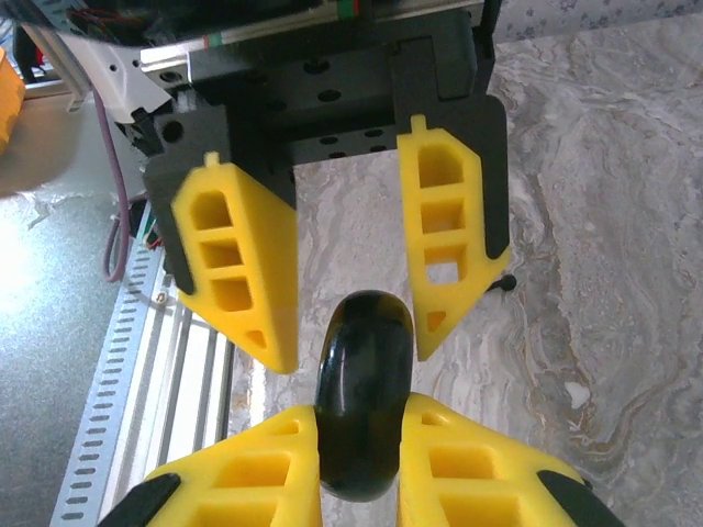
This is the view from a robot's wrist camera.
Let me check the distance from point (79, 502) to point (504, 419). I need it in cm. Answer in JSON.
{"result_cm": 35.3}
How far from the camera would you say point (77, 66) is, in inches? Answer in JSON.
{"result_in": 25.1}
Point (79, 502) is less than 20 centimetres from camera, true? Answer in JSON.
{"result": false}
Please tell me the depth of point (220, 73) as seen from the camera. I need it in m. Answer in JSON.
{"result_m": 0.110}
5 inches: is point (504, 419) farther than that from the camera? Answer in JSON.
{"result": true}
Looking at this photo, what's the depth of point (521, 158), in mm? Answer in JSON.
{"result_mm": 498}
